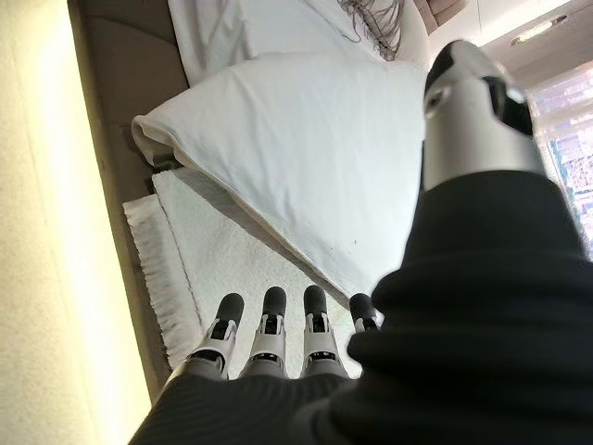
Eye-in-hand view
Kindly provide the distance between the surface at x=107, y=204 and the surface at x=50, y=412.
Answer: 32.8 cm
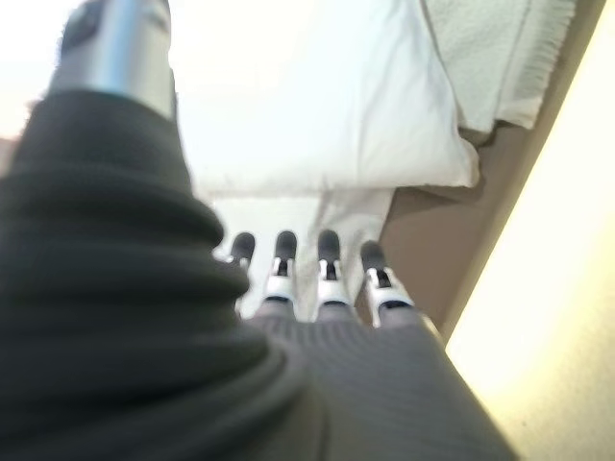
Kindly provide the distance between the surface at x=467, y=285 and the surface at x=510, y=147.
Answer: 21.3 cm
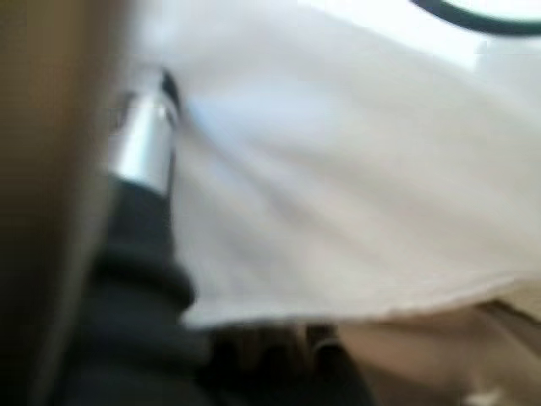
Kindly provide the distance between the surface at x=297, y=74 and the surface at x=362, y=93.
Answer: 3.1 cm
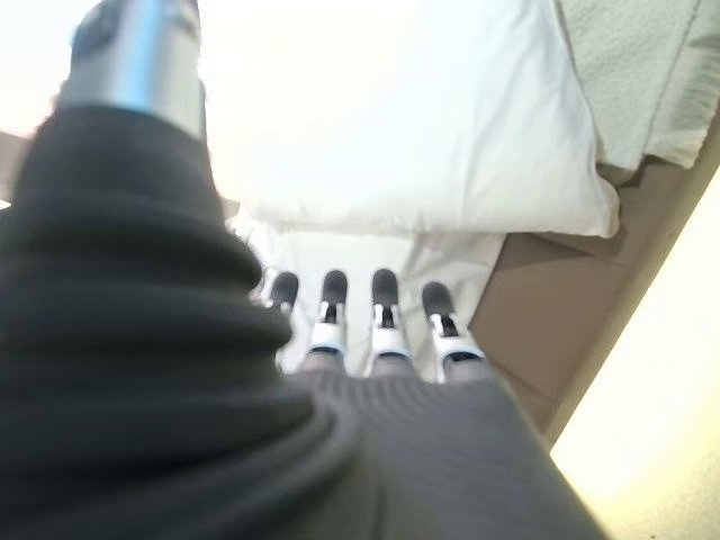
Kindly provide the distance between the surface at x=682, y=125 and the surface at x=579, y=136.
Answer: 12.8 cm
